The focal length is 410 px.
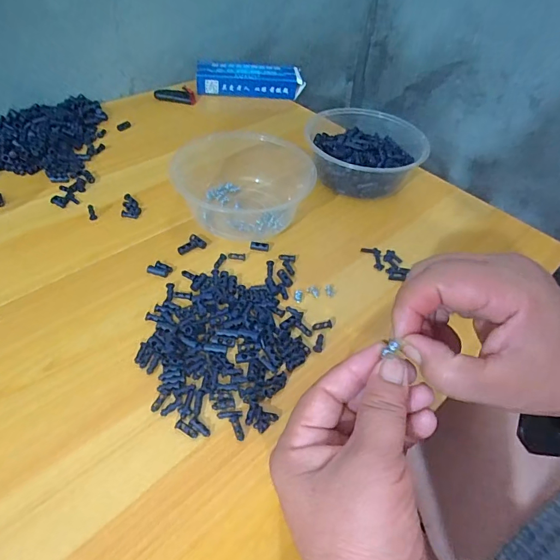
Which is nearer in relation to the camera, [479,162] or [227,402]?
[227,402]

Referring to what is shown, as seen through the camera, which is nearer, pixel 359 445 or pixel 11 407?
pixel 359 445

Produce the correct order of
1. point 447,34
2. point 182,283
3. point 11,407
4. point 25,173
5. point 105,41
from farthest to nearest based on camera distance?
point 447,34 → point 105,41 → point 25,173 → point 182,283 → point 11,407

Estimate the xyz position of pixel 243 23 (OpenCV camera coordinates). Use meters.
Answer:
(-0.063, -0.444, 0.715)

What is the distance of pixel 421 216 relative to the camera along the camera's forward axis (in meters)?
0.48

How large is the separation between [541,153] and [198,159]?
26.70 inches

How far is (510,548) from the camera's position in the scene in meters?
0.33

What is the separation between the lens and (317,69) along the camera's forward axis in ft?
2.90

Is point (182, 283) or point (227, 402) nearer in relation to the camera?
point (227, 402)

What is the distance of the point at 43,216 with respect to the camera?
0.42m

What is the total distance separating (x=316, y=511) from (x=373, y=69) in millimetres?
924

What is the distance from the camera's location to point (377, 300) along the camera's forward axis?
383mm

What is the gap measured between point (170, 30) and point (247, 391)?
0.58 meters

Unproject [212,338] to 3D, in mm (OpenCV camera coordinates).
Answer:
(-54, 47, 331)

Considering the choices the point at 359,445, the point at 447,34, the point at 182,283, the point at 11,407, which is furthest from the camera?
the point at 447,34

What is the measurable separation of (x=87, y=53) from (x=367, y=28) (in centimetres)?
55.3

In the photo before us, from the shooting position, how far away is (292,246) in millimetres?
419

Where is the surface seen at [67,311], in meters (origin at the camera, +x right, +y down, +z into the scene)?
(-0.175, 0.026, 0.341)

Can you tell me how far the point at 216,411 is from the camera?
29.4cm

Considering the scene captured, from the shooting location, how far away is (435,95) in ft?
2.85

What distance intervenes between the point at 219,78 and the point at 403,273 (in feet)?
1.39

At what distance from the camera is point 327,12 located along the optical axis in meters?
0.79

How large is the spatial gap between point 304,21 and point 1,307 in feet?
2.35
